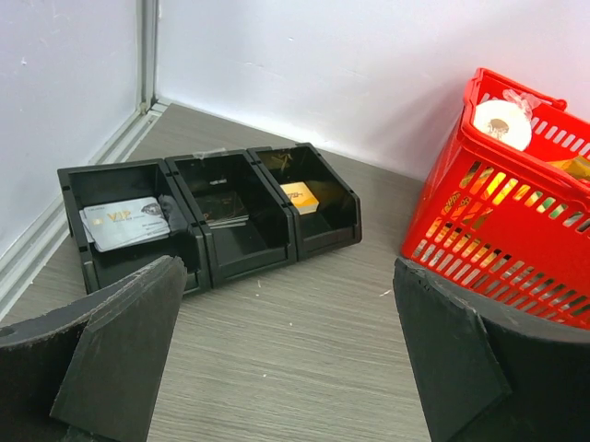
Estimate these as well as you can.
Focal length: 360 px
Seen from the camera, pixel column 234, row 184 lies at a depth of 54.9 centimeters.
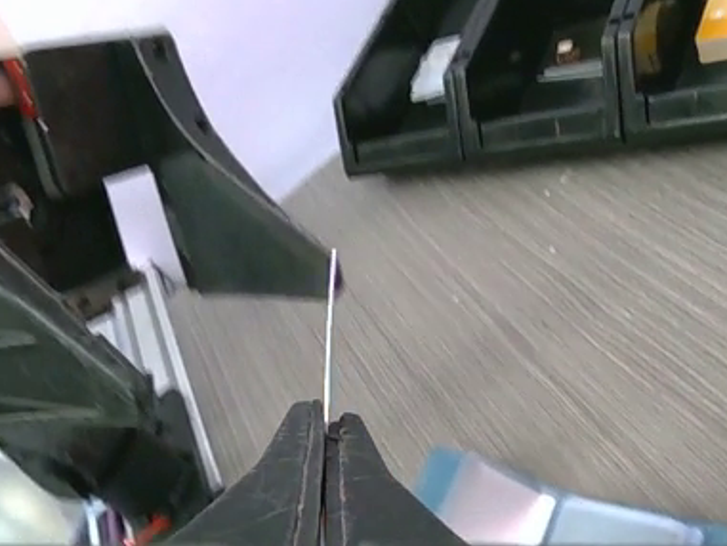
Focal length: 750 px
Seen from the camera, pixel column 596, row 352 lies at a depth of 43.6 centimeters.
